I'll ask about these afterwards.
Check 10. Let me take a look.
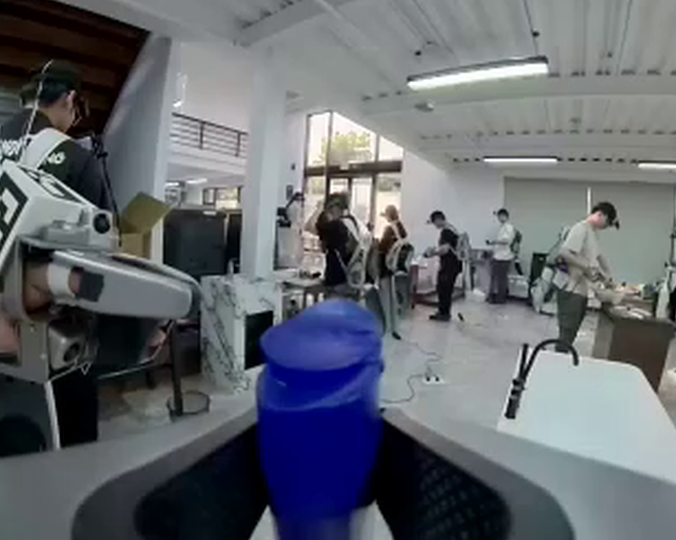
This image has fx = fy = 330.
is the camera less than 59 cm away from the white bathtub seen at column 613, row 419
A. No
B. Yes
A
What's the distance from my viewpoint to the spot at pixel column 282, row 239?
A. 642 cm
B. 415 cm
B
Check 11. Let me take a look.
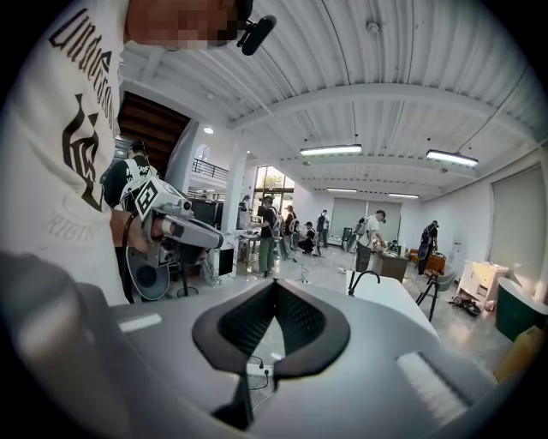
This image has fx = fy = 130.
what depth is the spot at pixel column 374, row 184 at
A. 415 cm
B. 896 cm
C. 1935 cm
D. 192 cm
A
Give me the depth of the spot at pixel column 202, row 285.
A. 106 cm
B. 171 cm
B
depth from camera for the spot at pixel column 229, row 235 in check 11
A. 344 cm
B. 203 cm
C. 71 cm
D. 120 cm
B
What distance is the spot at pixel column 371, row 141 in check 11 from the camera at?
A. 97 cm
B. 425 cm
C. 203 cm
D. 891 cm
C
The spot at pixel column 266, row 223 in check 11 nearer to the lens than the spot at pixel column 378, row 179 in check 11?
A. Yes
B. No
A
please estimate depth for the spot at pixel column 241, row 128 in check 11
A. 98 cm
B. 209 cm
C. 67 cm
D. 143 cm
B
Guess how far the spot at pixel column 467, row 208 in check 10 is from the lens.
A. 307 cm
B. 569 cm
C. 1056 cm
B
